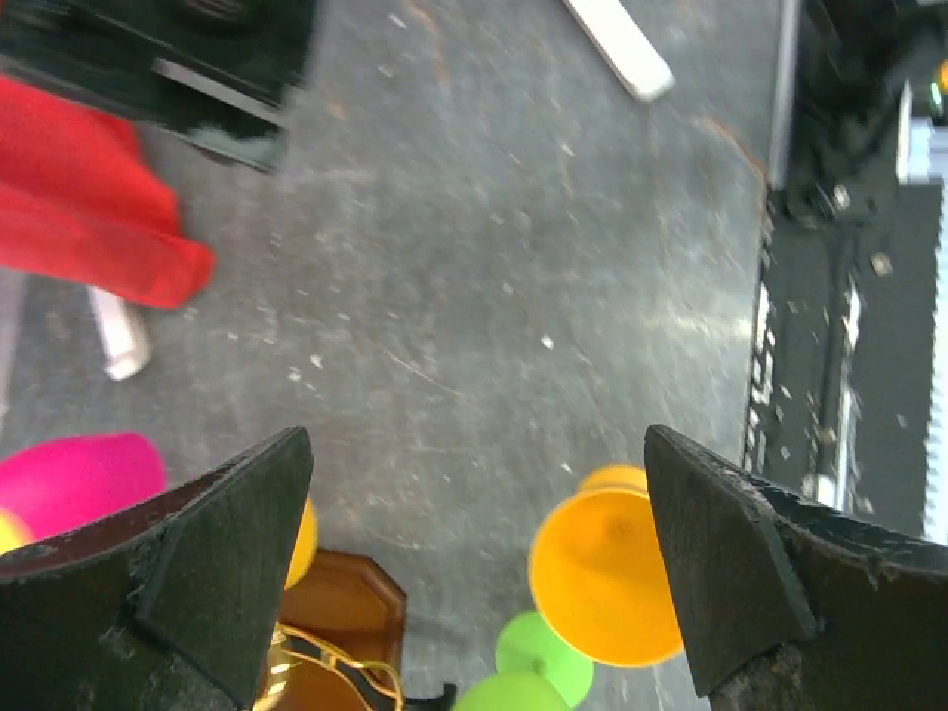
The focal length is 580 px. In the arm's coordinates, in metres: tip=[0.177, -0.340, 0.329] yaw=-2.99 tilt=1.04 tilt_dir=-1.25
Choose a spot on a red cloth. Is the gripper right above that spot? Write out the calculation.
Red cloth: pixel (86, 215)
Where the gripper would land: (588, 430)
Error right in the image ~ -0.344 m
Error up in the image ~ 0.157 m
Image right, in the arm's axes = (cos(yaw), sin(yaw)) = (cos(-2.99), sin(-2.99)) = (-0.989, -0.151)
Image up, in the arm's axes = (-sin(yaw), cos(yaw)) = (0.151, -0.989)
Move = error right * image right + error up * image up = -0.344 * (-0.989, -0.151) + 0.157 * (0.151, -0.989) = (0.364, -0.103) m
Goal = tip + move = (0.177, -0.340) + (0.364, -0.103) = (0.541, -0.443) m
Distance to move = sqrt(0.364**2 + (-0.103)**2) = 0.378 m
Lined up (within 0.02 m)? 0.378 >= 0.02, so no
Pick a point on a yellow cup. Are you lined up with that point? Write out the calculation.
Yellow cup: pixel (597, 569)
Where the gripper would land: (588, 430)
Error right in the image ~ 0.010 m
Error up in the image ~ -0.087 m
Image right, in the arm's axes = (cos(yaw), sin(yaw)) = (cos(-2.99), sin(-2.99)) = (-0.989, -0.151)
Image up, in the arm's axes = (-sin(yaw), cos(yaw)) = (0.151, -0.989)
Move = error right * image right + error up * image up = 0.010 * (-0.989, -0.151) + (-0.087) * (0.151, -0.989) = (-0.023, 0.085) m
Goal = tip + move = (0.177, -0.340) + (-0.023, 0.085) = (0.154, -0.255) m
Distance to move = sqrt((-0.023)**2 + 0.085**2) = 0.088 m
Lined up (within 0.02 m)? 0.088 >= 0.02, so no
